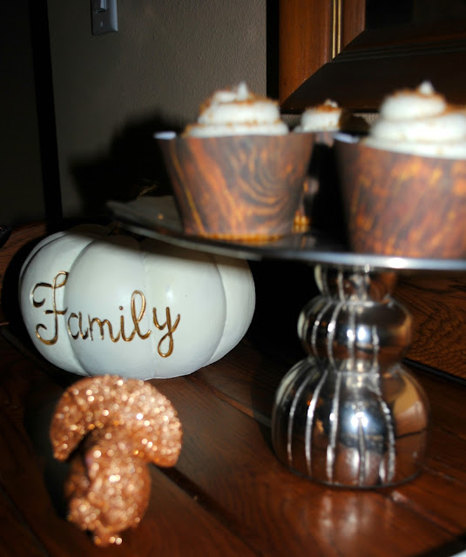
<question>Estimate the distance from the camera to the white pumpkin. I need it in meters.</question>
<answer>The depth of the white pumpkin is 0.631 m.</answer>
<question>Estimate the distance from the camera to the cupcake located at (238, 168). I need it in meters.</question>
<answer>The depth of the cupcake located at (238, 168) is 0.481 m.</answer>
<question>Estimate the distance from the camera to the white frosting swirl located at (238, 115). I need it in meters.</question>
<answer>The depth of the white frosting swirl located at (238, 115) is 0.494 m.</answer>
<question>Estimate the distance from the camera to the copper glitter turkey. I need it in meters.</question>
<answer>The depth of the copper glitter turkey is 0.473 m.</answer>
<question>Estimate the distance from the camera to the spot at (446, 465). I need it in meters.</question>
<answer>The depth of the spot at (446, 465) is 0.550 m.</answer>
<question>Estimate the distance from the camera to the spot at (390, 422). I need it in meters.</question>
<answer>The depth of the spot at (390, 422) is 0.519 m.</answer>
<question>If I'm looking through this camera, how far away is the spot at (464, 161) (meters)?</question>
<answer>In camera coordinates, the spot at (464, 161) has a depth of 0.435 m.</answer>
